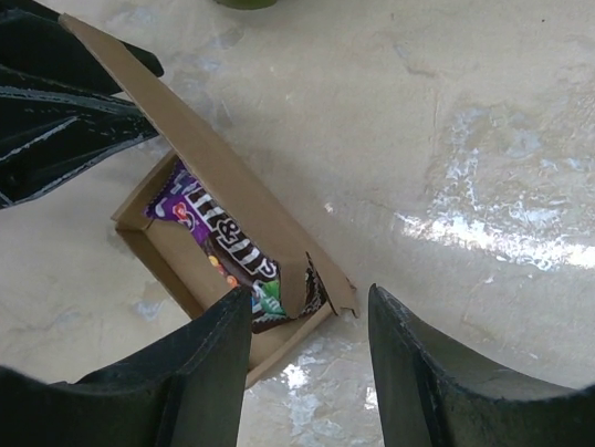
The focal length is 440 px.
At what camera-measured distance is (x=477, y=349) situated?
0.22m

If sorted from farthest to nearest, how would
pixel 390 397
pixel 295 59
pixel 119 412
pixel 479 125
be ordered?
pixel 295 59 → pixel 479 125 → pixel 390 397 → pixel 119 412

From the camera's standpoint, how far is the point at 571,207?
21.3 centimetres

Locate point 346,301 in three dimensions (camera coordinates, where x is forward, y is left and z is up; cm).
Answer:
(22.7, -2.6, -4.1)

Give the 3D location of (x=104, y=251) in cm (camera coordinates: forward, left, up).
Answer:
(30.5, 13.4, -2.0)

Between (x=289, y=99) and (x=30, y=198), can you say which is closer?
(x=30, y=198)

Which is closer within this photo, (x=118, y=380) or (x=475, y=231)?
(x=118, y=380)

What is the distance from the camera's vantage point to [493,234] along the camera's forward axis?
0.733 feet

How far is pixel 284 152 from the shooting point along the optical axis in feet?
0.89

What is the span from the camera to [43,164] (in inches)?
8.24

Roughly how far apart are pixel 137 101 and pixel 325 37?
16.1cm

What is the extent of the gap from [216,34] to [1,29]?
5.16 inches

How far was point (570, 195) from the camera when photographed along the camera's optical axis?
21.4 cm

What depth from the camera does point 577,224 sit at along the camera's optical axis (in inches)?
8.31

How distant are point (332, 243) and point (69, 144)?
0.14m

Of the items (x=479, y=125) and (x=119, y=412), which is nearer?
(x=119, y=412)

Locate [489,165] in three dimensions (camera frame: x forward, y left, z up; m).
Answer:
(0.230, -0.102, 0.031)

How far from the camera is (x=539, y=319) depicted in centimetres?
21.0

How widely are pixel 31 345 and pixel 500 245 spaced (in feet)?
1.06

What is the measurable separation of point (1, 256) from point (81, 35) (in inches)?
9.78

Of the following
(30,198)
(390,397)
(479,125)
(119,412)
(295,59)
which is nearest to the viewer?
(119,412)

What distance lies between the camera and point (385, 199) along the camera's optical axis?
0.805ft

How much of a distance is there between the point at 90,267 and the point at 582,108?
317 mm
